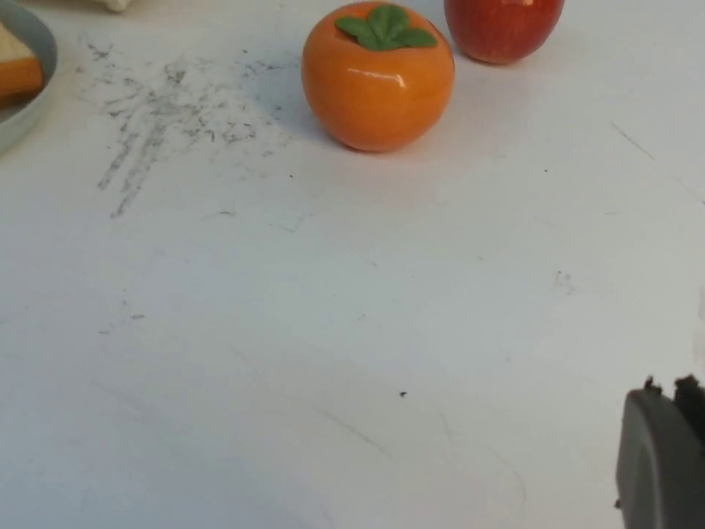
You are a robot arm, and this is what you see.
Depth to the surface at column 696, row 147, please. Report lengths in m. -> 0.412m
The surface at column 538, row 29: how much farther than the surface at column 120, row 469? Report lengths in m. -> 0.212m
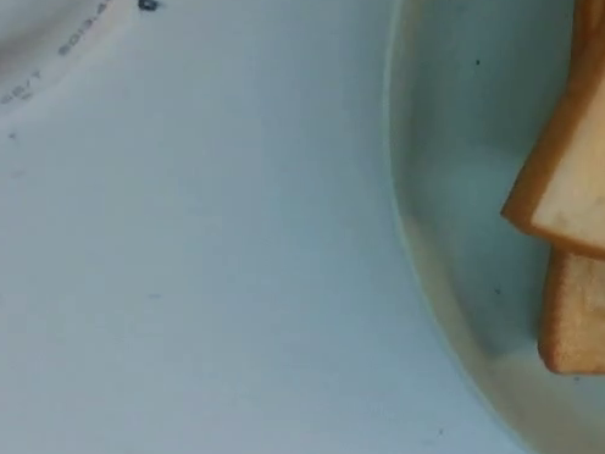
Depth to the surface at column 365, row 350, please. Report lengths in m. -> 0.232m
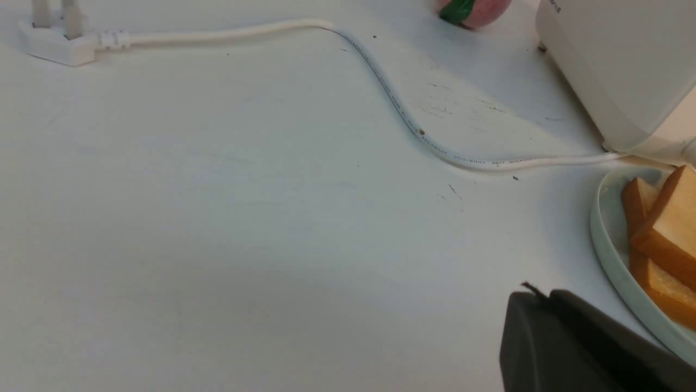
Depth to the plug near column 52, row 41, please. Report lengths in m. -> 0.260m
